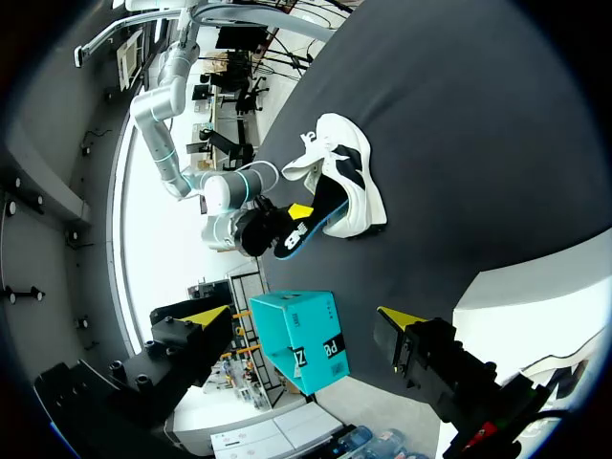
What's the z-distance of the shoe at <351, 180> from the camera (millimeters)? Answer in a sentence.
From the viewpoint of this photo, the shoe at <351, 180> is 342 millimeters away.
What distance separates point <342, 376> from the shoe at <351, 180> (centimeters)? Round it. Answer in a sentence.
Point <342, 376> and the shoe at <351, 180> are 55 centimeters apart.
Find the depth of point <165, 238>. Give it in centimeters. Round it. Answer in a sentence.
Looking through the camera, point <165, 238> is about 270 centimeters away.
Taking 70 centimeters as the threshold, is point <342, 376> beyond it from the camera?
no
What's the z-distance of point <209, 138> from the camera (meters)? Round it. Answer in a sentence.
Point <209, 138> lies at roughly 2.31 meters from the camera.
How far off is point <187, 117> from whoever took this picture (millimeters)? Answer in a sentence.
The range from the camera to point <187, 117> is 3266 millimeters.
